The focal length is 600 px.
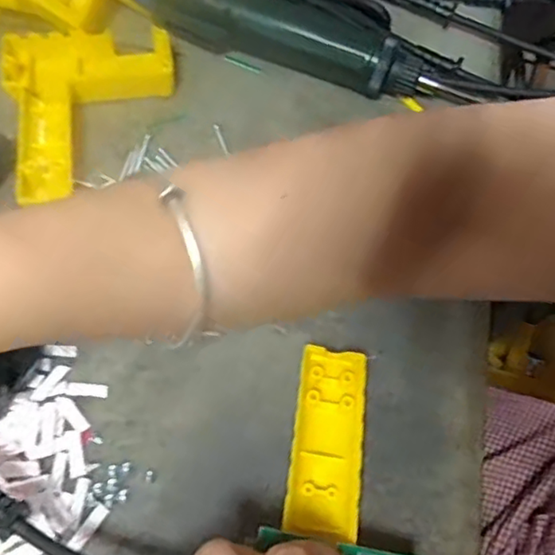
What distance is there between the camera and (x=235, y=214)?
21.7cm

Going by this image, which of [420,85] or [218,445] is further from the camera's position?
[420,85]

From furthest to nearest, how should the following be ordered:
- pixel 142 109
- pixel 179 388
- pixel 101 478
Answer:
1. pixel 142 109
2. pixel 179 388
3. pixel 101 478

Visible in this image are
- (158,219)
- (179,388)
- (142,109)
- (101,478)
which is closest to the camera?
(158,219)

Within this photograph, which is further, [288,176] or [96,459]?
[96,459]

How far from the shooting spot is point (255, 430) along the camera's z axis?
1.053 feet

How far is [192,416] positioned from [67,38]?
29.2 centimetres

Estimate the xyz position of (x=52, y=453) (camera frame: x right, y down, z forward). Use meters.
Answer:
(-0.113, 0.088, 0.298)

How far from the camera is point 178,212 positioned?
0.692ft

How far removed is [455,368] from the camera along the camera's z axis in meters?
0.34

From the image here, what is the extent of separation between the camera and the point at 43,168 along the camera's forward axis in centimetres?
36.5

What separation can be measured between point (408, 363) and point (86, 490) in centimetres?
18.4

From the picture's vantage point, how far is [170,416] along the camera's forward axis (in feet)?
1.04

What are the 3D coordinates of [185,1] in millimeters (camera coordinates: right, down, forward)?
(-67, -201, 427)

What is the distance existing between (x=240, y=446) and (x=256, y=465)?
1.3cm

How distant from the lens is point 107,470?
0.976 ft

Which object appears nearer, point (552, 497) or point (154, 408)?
point (154, 408)

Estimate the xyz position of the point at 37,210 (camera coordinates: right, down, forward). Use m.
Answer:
(-0.083, -0.023, 0.203)

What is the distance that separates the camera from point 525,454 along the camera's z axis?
1.642 ft

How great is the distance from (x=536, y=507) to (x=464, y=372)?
0.19 m

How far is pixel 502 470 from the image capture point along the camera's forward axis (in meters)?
0.50

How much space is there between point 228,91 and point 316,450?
270mm

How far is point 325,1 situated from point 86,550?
417mm
